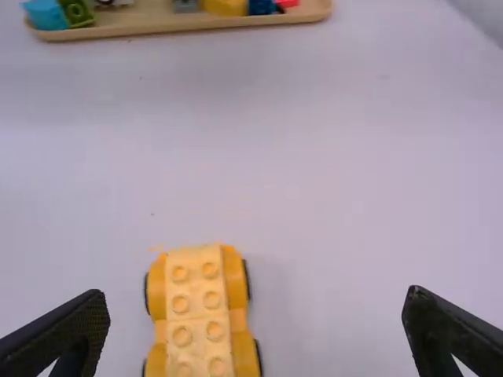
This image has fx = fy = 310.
Q: Left/right offset of the blue block at (x=45, y=16) with respect to the end effector?
A. 9 inches to the left
B. 9 inches to the right
A: A
Q: Lining up with the wooden tray at (x=151, y=16) — what's the left/right and up/down move for the gripper?
A. 5 inches to the right, then 4 inches down
B. 5 inches to the right, then 4 inches up
C. 5 inches to the left, then 4 inches up
D. 5 inches to the left, then 4 inches down
A: C
Q: How far should the end effector advance along its axis to be level with the blue block at (x=45, y=16)?
A. 12 inches
B. 3 inches
C. 5 inches
D. 8 inches
A: A
Q: End effector frame, image vertical: up or down toward the blue block at (x=45, y=16)?
A. up
B. down
A: A
Q: remaining end effector advance to the wooden tray at (x=151, y=16)?
A. 26 inches
B. 43 inches
C. 15 inches
D. 74 inches
A: C
